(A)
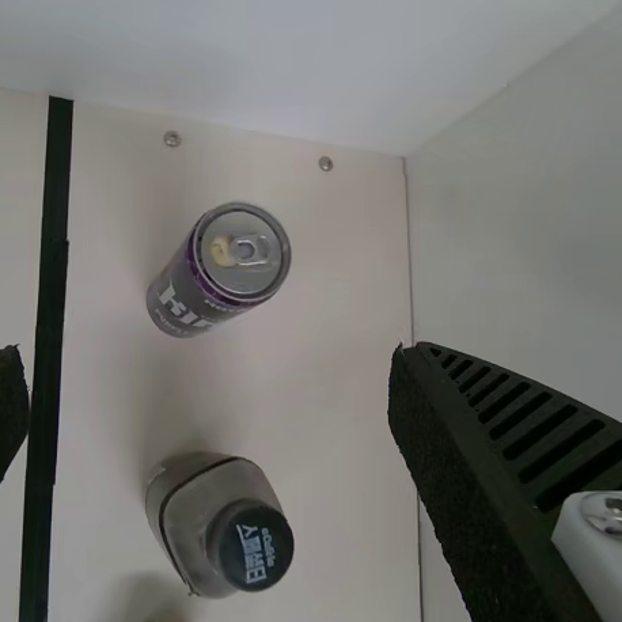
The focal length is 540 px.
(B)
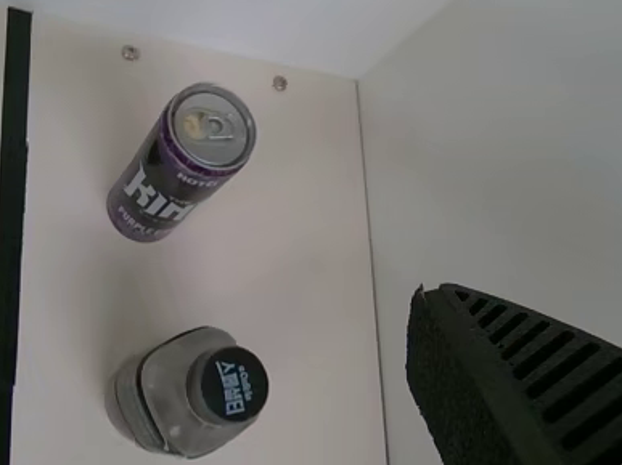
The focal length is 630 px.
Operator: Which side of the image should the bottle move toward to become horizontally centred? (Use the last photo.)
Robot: Right.
